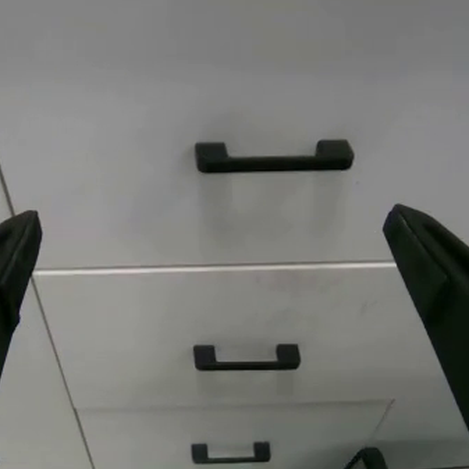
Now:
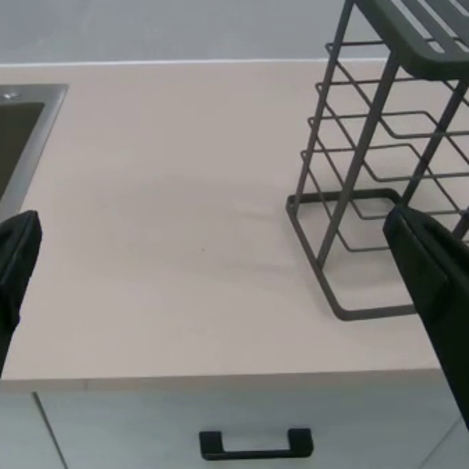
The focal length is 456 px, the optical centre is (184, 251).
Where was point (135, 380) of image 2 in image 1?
out of view
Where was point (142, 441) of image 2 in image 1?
[113, 142]
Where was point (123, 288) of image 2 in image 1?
out of view
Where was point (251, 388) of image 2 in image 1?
out of view
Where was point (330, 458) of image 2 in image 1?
[372, 196]
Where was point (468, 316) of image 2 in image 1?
on the gripper
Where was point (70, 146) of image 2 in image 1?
out of view
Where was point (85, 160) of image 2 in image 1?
out of view
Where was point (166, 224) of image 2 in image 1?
out of view
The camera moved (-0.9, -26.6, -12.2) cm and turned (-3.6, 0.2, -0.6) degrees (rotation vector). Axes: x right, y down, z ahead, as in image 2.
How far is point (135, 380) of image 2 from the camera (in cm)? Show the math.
Match in image 1: out of view, so can't triangulate
Depth ≈ 31.8 cm
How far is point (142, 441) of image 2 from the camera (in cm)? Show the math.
Match in image 1: (113, 142)
Lens distortion: small
With the camera's turn undone = (113, 142) rotated by (3.6, -0.2, 0.6) degrees = (111, 110)
Shift in y = 110 - 441 = -331 px
Pixels from centre = 110 - 251 = -141 px
Depth = (focal length · move down - pixels from centre · move ahead) / shift = (456 · (-26.6) - (-141) · (-12.2)) / (-331) = (-12129.6 - 1720.2) / (-331) = -13849.8 / (-331) = 41.8 cm
